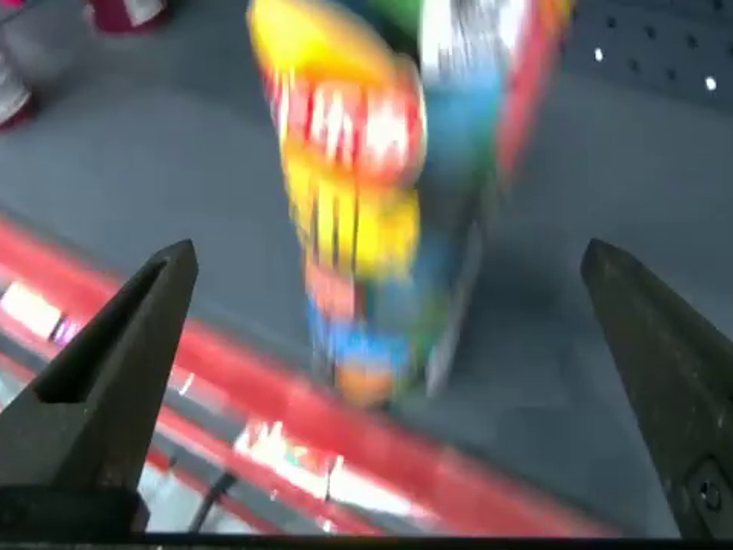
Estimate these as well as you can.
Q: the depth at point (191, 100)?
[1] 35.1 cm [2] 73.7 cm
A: [1]
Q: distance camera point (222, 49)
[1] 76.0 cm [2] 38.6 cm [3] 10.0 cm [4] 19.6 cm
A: [2]
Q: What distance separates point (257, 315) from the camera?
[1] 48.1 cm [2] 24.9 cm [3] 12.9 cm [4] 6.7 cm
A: [2]
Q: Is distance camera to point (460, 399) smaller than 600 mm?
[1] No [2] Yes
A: [2]
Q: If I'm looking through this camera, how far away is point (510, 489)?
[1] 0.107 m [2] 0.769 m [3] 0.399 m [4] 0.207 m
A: [4]
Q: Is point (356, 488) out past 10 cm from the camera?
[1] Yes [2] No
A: [1]
